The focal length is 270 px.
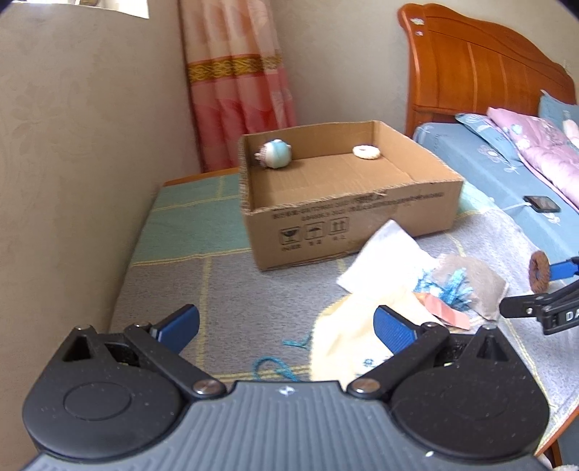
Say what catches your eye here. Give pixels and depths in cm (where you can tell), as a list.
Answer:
- open cardboard box [362, 221]: 26.4 cm
- teal round plush [277, 155]: 41.1 cm
- brown fuzzy ring [538, 272]
- white ring [366, 151]
- phone [542, 204]

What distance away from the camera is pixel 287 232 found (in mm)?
255

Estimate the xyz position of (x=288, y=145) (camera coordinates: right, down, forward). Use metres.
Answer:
(0.003, -0.160, 0.420)

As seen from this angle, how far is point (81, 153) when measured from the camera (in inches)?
9.20

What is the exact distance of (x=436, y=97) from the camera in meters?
0.957

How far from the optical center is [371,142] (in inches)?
18.17

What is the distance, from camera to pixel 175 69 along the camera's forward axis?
1.872 feet

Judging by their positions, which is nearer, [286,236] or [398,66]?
[286,236]

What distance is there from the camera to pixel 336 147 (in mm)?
461

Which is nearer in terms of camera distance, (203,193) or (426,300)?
(426,300)

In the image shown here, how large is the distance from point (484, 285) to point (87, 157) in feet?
1.508

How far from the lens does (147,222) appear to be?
1.251 feet

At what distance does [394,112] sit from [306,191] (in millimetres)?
1151

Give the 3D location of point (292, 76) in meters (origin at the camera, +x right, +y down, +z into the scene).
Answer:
(0.030, -0.743, 1.037)

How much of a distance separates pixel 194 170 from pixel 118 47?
1.538ft

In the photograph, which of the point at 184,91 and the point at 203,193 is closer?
the point at 203,193

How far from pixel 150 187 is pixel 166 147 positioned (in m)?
0.145

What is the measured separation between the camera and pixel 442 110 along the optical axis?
991 mm
